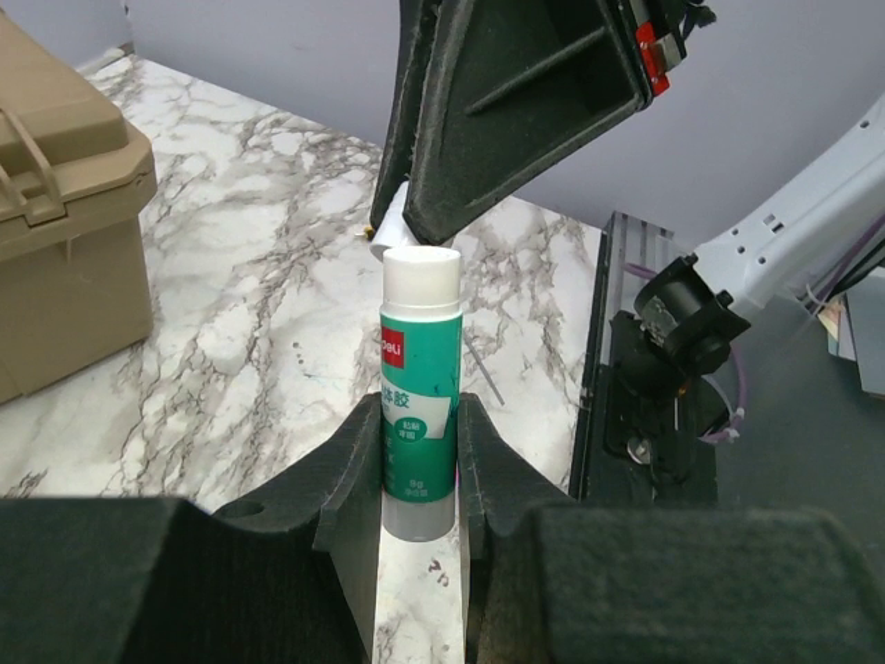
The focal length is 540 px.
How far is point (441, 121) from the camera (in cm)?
13.7
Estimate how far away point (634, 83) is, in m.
0.153
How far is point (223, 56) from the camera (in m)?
0.766
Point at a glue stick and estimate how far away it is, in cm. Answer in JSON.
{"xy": [422, 275], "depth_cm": 11.6}
